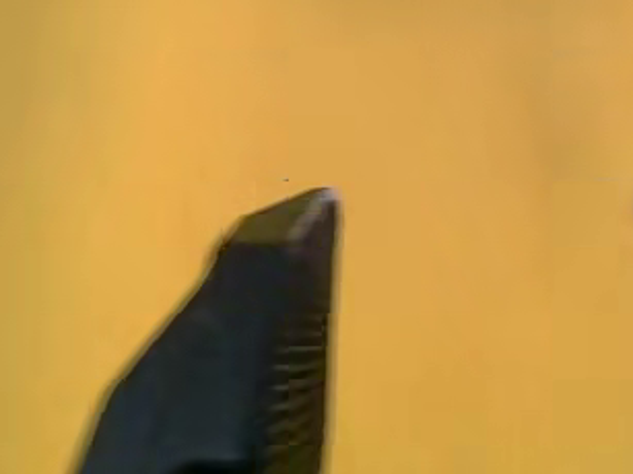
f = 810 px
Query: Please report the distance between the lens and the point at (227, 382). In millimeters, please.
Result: 64 mm
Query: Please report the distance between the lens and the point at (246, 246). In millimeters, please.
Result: 76 mm
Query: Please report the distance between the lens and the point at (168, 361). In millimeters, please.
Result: 67 mm
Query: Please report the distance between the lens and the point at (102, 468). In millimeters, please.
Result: 62 mm
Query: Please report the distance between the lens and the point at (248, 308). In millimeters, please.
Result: 69 mm
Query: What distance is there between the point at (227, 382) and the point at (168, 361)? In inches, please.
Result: 0.2 in
